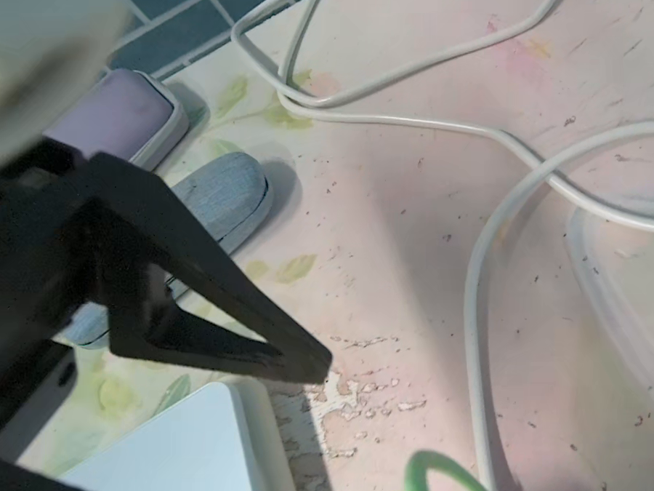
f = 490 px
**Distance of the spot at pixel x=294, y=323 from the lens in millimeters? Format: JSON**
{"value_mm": 165}

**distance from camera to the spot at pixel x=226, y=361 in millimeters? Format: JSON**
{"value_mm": 169}

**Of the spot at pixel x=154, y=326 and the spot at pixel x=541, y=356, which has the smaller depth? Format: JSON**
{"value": "spot at pixel x=154, y=326"}

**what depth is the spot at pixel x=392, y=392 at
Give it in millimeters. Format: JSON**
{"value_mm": 273}

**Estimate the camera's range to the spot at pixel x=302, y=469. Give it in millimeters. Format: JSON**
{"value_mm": 282}

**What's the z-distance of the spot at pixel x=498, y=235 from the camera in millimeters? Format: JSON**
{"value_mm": 279}

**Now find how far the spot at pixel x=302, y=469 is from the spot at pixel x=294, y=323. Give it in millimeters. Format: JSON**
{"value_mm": 148}

